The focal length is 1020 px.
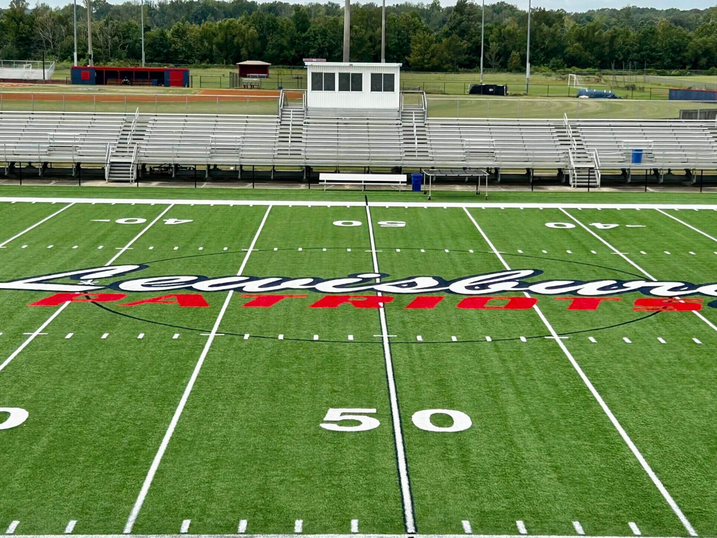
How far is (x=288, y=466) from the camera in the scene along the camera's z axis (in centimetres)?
1368

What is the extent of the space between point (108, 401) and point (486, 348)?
7040 mm

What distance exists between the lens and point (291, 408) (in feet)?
52.1

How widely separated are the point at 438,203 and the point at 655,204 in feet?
27.2

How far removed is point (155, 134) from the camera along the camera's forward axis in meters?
48.1

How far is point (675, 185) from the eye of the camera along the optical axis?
4584 cm

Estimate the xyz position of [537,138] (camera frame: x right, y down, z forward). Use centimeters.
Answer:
(858, -627, 4872)

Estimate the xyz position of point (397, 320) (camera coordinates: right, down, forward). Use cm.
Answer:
(81, 107, 2121)

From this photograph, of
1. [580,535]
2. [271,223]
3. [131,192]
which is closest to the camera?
[580,535]

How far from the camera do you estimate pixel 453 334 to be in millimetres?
20119

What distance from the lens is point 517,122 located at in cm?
5158

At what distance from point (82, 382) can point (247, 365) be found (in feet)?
9.22

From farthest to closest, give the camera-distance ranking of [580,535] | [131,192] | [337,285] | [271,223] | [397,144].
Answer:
[397,144]
[131,192]
[271,223]
[337,285]
[580,535]

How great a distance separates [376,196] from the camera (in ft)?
131

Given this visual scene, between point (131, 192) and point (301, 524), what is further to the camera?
point (131, 192)

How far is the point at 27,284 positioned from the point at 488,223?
1527 centimetres

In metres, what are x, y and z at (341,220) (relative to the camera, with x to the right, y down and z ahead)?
(-0.56, -1.57, 33.46)

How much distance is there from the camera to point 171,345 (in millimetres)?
19194

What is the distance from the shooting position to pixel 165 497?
1276cm

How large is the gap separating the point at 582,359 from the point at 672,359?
5.35 feet

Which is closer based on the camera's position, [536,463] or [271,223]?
[536,463]

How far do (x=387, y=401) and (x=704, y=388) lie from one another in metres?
5.33
